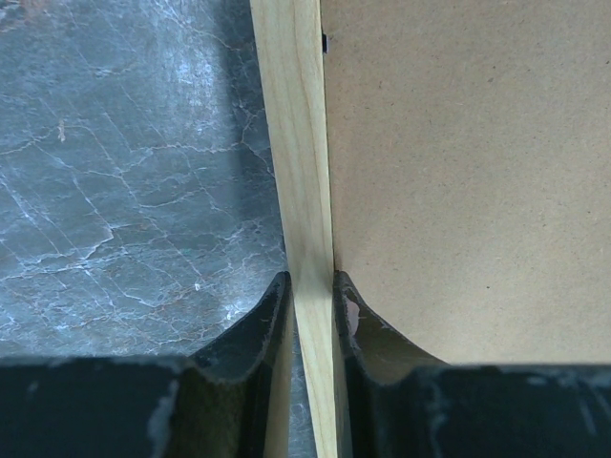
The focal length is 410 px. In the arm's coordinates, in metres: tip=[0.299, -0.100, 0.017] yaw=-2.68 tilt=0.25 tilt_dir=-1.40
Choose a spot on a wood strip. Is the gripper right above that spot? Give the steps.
Wood strip: at (286, 19)
Spot straight below the gripper: (312, 281)
Gap right in the image ≈ -0.004 m
Gap up in the image ≈ 0.086 m
Image right, in the arm's axes = (cos(yaw), sin(yaw)) = (cos(-2.68), sin(-2.68)) = (-0.895, -0.445)
Image up, in the arm's axes = (-sin(yaw), cos(yaw)) = (0.445, -0.895)
Move = gap right × image right + gap up × image up = -0.004 × (-0.895, -0.445) + 0.086 × (0.445, -0.895) = (0.042, -0.075) m
Goal = tip + move = (0.299, -0.100) + (0.042, -0.075) = (0.341, -0.175) m
Distance to move = √(0.042² + (-0.075)²) = 0.086 m
Lined up (within 0.02 m)? 0.086 ≥ 0.02, so no
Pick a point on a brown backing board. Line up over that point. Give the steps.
Brown backing board: at (523, 110)
Spot straight below the gripper: (312, 281)
Gap right in the image ≈ 0.066 m
Gap up in the image ≈ 0.059 m
Image right, in the arm's axes = (cos(yaw), sin(yaw)) = (cos(-2.68), sin(-2.68)) = (-0.895, -0.445)
Image up, in the arm's axes = (-sin(yaw), cos(yaw)) = (0.445, -0.895)
Move = gap right × image right + gap up × image up = 0.066 × (-0.895, -0.445) + 0.059 × (0.445, -0.895) = (-0.033, -0.082) m
Goal = tip + move = (0.299, -0.100) + (-0.033, -0.082) = (0.266, -0.182) m
Distance to move = √((-0.033)² + (-0.082)²) = 0.088 m
Lined up to begin with (within 0.02 m)? 0.088 ≥ 0.02, so no
